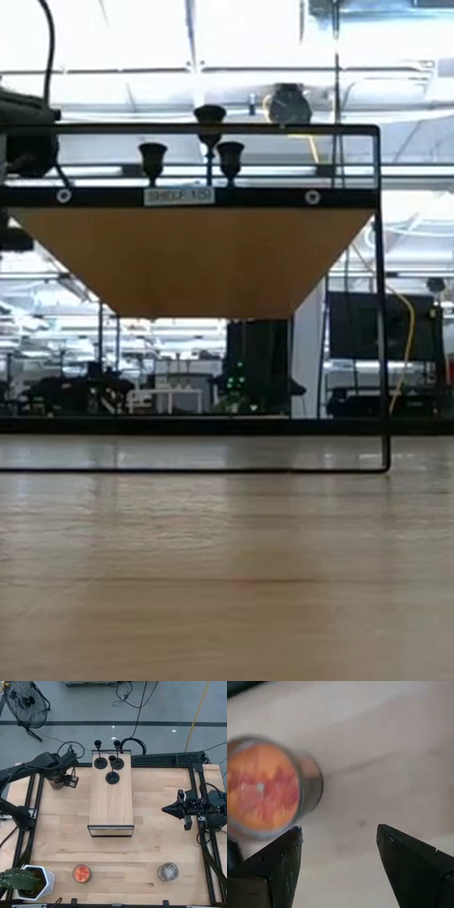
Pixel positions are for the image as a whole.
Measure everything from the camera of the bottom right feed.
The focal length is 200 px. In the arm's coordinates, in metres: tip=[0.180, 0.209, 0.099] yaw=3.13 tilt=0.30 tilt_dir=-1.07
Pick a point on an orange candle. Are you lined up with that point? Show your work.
Orange candle: at (257, 789)
Where the gripper would land: (344, 806)
Offset right in the picture ≈ -0.054 m
Offset up in the picture ≈ 0.022 m
Picture right, in the arm's axes = (cos(yaw), sin(yaw)) = (cos(3.13), sin(3.13)) = (-1.000, 0.012)
Picture up, in the arm's axes = (-sin(yaw), cos(yaw)) = (-0.012, -1.000)
Move = offset right * picture right + offset up * picture up = -0.054 * (-1.000, 0.012) + 0.022 * (-0.012, -1.000) = (0.054, -0.023) m
Goal = tip + move = (0.180, 0.209) + (0.054, -0.023) = (0.234, 0.186) m
Distance to move = sqrt(0.054^2 + (-0.023)^2) = 0.059 m
Lined up (within 0.02 m)? 0.059 >= 0.02, so no
